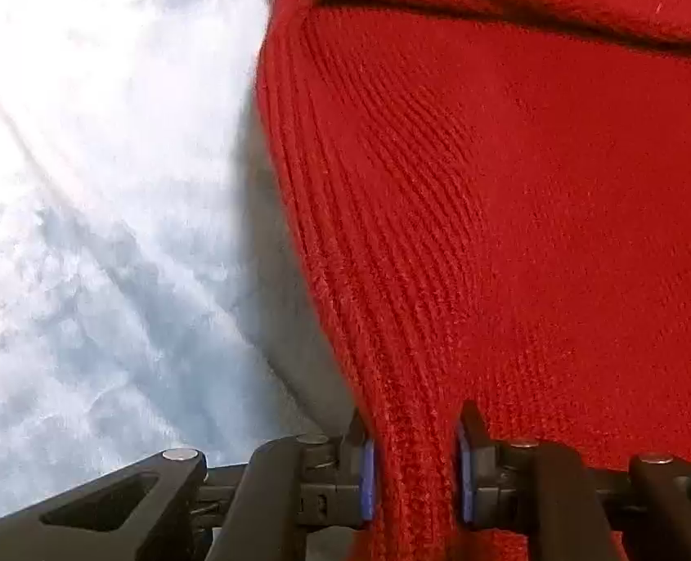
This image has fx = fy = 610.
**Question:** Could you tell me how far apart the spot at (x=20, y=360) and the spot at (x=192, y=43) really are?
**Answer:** around 0.218 metres

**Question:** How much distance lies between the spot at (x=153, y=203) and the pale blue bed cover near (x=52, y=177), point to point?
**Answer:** around 0.064 metres

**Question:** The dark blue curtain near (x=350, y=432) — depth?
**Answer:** can't see any dark blue curtain

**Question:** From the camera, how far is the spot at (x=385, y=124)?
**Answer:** around 0.269 metres

